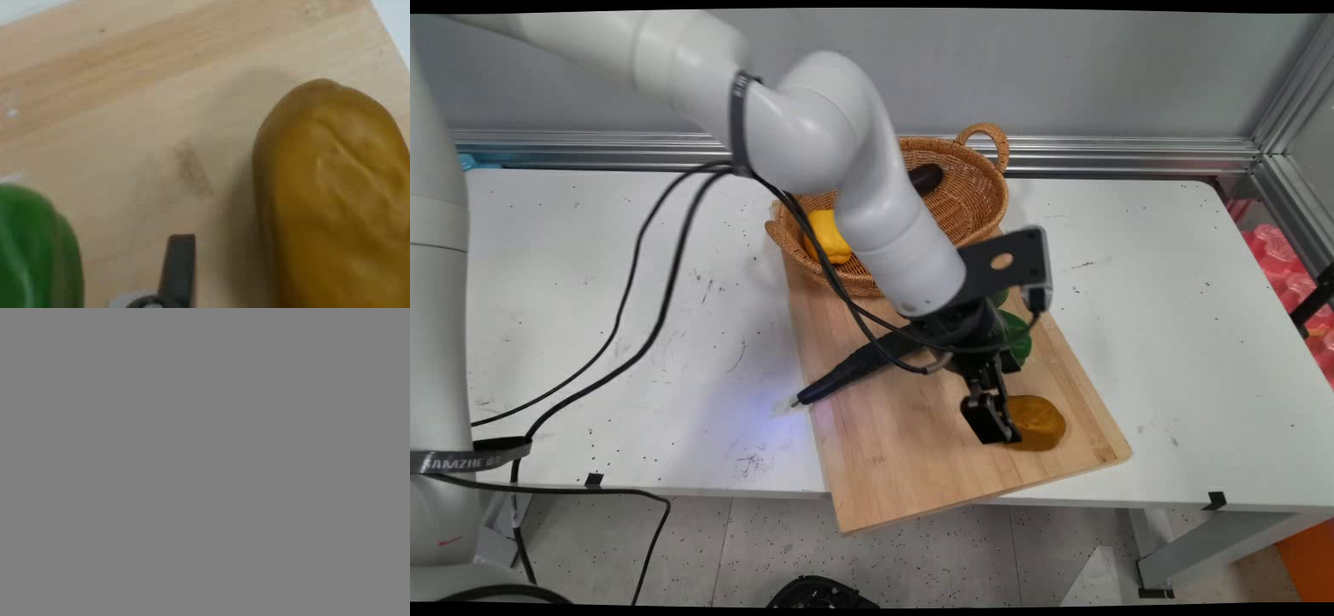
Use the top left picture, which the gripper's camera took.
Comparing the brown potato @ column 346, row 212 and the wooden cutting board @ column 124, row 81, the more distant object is the wooden cutting board.
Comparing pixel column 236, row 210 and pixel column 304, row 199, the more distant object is pixel column 236, row 210.
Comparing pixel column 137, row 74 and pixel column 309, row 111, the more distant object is pixel column 137, row 74.
